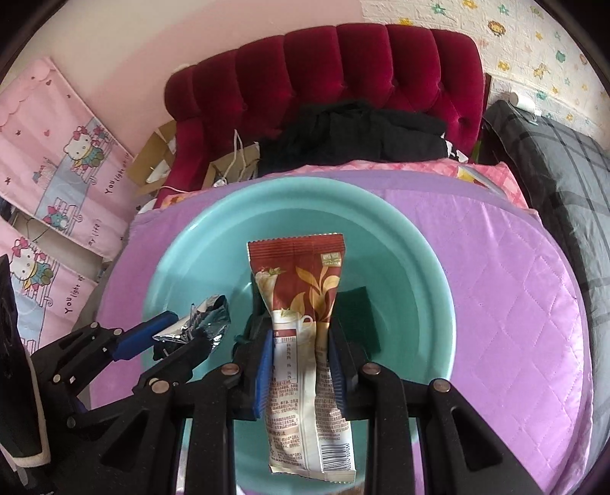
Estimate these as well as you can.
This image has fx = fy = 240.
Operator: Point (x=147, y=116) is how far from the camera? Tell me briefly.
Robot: About 86.4 cm from the camera.
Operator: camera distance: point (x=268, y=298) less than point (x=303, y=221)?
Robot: yes
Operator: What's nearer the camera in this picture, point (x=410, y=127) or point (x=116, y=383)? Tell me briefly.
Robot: Point (x=116, y=383) is in front.
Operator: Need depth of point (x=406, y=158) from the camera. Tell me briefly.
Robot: About 58.0 cm from the camera.
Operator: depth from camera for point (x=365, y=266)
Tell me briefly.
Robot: Estimated at 22.5 cm.
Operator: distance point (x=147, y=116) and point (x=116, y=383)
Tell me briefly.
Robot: I get 126.1 cm.
